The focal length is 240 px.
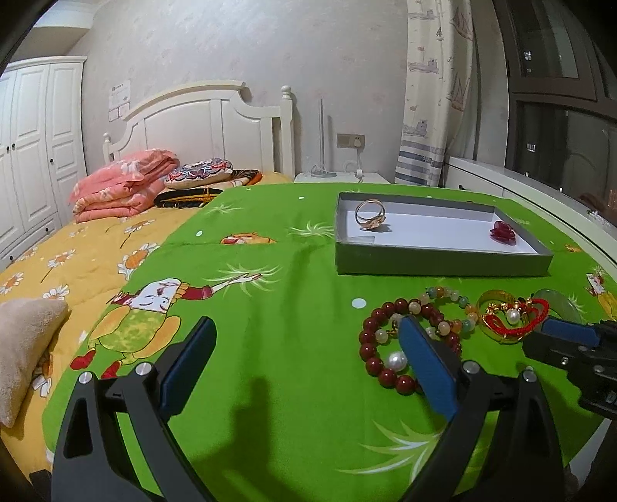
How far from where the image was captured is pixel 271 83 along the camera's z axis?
45.32 inches

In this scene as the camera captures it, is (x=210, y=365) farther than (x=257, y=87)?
No

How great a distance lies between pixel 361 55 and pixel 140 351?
1604 millimetres

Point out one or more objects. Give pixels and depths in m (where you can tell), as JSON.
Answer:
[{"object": "dark red bead bracelet", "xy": [386, 348]}, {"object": "yellow quilt", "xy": [77, 263]}, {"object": "gold ring", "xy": [371, 214]}, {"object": "grey tray", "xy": [440, 265], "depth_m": 0.206}, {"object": "green cloth", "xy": [251, 309], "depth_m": 0.187}, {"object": "white ledge", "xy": [540, 201]}]

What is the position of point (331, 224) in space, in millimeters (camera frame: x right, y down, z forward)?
(32, -41, 327)

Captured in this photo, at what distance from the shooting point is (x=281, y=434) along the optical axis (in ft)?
0.33

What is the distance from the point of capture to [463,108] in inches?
28.30

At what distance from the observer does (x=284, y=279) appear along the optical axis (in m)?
0.22

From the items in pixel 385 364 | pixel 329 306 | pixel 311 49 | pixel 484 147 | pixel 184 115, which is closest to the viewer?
pixel 385 364

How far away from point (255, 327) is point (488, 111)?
4.248 feet

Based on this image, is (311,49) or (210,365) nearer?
(210,365)

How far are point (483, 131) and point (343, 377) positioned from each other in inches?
48.78

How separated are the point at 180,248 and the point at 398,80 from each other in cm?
150.5

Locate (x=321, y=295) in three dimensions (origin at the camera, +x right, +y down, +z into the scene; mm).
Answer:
(11, 35, 201)

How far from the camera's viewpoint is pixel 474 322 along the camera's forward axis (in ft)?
0.48

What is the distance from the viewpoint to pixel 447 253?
0.648 feet

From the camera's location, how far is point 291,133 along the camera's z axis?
50.38 inches

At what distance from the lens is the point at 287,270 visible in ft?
0.76
